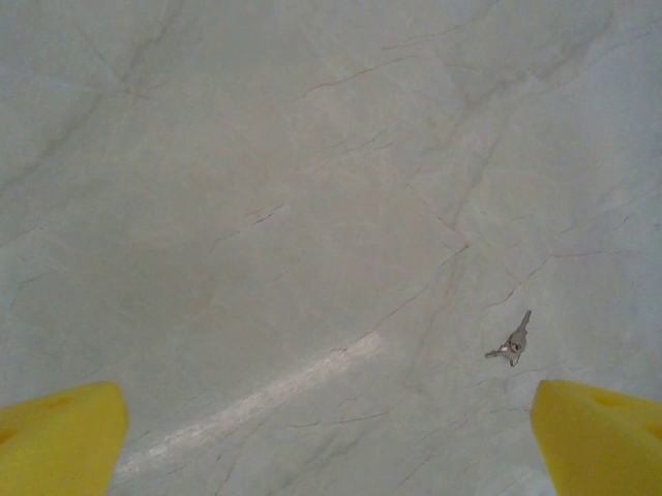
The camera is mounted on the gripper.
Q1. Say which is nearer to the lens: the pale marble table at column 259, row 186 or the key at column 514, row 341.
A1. pale marble table

